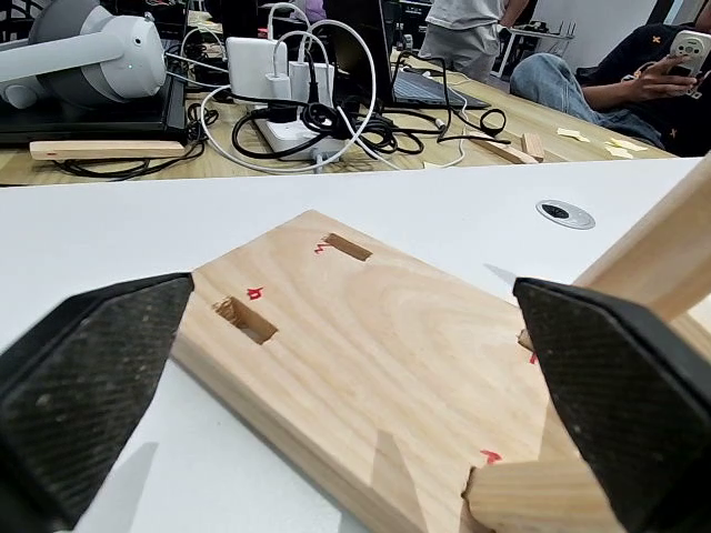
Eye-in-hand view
**Question:** Can you tell how far the board @ (368,333) is from the camera? (Unit: cm) Tell me briefly.
**Answer:** Looks like 16.9cm.

**Question:** Which one is closer to the lens, the spot at (516,359) or the spot at (51,84), in this image? Tell me briefly.
**Answer:** the spot at (516,359)

**Question:** Where along the depth axis is the spot at (59,390), counting from the camera? (Unit: cm) Tell me briefly.
**Answer:** Roughly 5.4cm from the viewpoint.

**Question:** Is distance camera to the spot at (539,503) smaller than 5cm? Return a boolean.
**Answer:** False

**Question:** So how far away from us is the spot at (66,304) in this picture? (Unit: cm) Tell me briefly.
**Answer:** Approximately 6.4cm.

